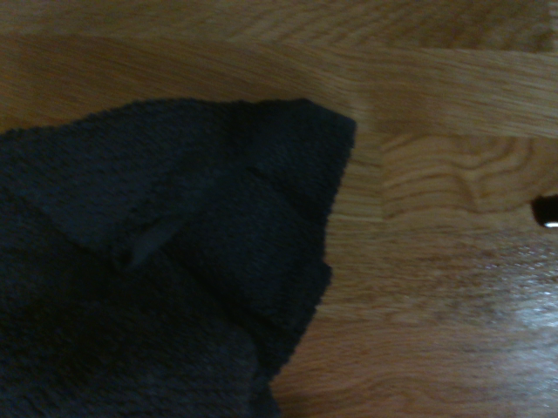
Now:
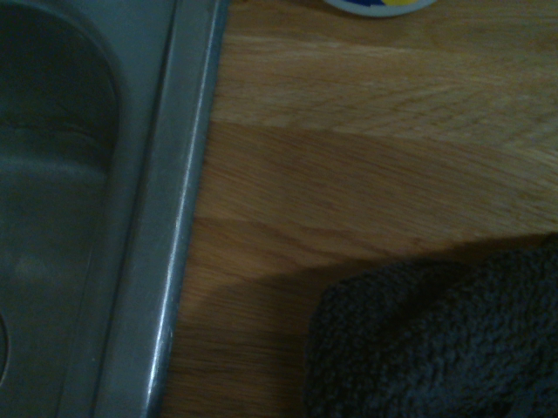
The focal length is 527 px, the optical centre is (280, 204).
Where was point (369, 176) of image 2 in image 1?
[115, 74]
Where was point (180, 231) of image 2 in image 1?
out of view
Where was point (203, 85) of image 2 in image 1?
out of view
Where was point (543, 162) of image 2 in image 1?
[264, 55]
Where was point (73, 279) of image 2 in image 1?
out of view
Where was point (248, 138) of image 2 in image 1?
[11, 47]
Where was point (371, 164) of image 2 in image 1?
[117, 63]
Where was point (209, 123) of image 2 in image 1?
out of view
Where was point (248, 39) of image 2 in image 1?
out of view
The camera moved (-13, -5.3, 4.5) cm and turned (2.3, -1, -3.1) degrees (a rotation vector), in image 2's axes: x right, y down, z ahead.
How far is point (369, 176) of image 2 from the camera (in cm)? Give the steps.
Match in image 1: (115, 74)
Lens distortion: small
With the camera's turn undone = (115, 74) rotated by (-2.3, 1, 3.1) degrees = (133, 89)
Parallax in x = 133 - 369 = -236 px
Pixels from centre = 133 - 280 = -147 px
Depth = (focal length * move right - pixels from centre * move ahead) / parallax = (527 * (-13) - (-147) * 4.5) / (-236) = (-6851 - (-661.5)) / (-236) = -6189.5 / (-236) = 26.2 cm
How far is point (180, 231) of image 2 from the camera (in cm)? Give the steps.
Match in image 1: out of view, so can't triangulate
Depth ~ 24.7 cm
